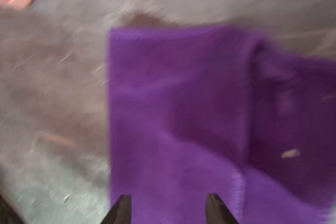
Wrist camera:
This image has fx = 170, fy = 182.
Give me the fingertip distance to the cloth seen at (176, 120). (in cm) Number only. 6.0
